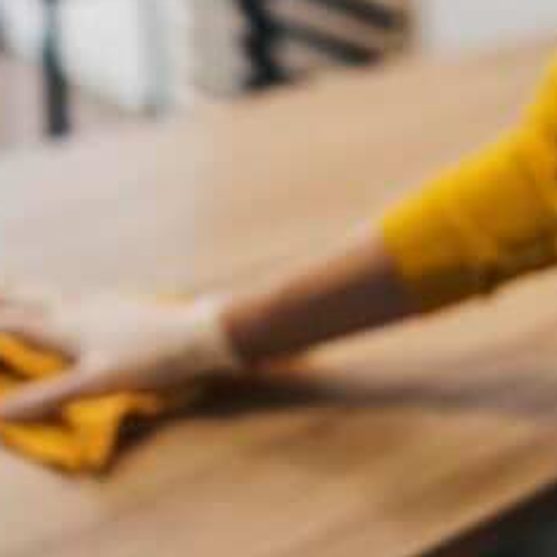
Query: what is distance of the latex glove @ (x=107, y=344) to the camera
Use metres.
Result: Roughly 1.39 metres
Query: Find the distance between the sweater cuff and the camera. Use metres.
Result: Roughly 1.38 metres
